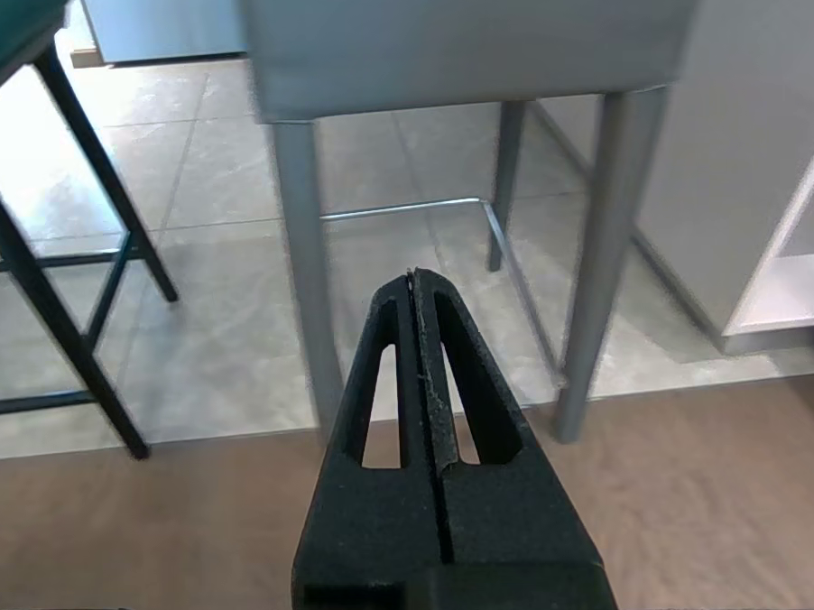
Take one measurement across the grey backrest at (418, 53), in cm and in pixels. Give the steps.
Actual size: about 39.0 cm
Opposite edges: (249, 53), (680, 53)
Size in pixels = 680 - 249 = 431 px
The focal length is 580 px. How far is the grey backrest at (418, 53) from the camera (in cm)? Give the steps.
Distance = focal length * actual size / size in pixels = 580 * 39.0 / 431 = 52.5 cm
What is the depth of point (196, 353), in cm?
110.1
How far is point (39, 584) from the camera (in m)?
0.791
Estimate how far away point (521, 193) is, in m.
1.473
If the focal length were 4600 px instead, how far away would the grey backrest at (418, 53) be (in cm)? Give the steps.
Distance = focal length * actual size / size in pixels = 4600 * 39.0 / 431 = 416.2 cm
